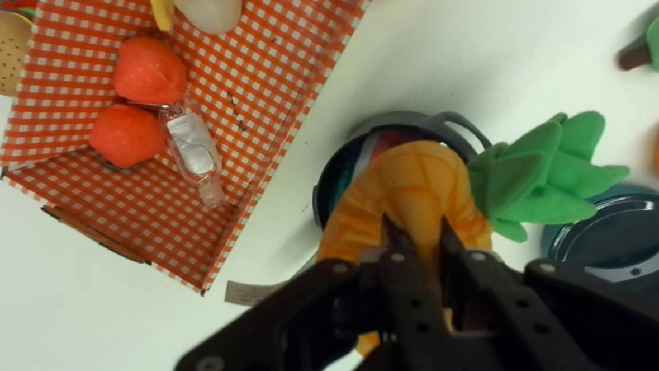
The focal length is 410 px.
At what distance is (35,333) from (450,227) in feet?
1.80

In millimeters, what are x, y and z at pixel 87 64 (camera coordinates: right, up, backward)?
(-180, 90, -309)

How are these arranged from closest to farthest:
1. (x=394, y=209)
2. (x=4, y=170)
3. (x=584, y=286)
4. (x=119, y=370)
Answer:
(x=584, y=286) < (x=394, y=209) < (x=4, y=170) < (x=119, y=370)

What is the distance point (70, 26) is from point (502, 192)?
0.29m

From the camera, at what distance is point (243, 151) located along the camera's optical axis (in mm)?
366

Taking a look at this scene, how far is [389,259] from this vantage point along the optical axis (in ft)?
0.41

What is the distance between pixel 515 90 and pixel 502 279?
252 millimetres

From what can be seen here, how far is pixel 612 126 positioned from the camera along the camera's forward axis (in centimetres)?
32.0

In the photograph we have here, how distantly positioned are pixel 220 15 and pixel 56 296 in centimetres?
38.3

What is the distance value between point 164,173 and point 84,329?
248 mm

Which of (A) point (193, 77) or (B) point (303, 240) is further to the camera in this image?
(B) point (303, 240)

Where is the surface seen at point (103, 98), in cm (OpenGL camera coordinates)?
(-18.4, 7.1, -33.8)

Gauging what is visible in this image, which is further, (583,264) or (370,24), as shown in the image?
(583,264)

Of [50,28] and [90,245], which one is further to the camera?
[90,245]

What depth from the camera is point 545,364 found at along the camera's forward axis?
0.248 ft

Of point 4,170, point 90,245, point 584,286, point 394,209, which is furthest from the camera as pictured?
point 90,245

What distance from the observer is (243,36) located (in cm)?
33.2

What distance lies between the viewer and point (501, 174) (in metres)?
0.18

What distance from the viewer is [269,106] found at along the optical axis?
1.149 ft

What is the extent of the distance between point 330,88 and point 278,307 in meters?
0.26

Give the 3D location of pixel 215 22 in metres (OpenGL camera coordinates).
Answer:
(-0.082, 0.117, -0.297)

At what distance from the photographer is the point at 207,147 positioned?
355mm

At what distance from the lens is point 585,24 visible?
300 millimetres
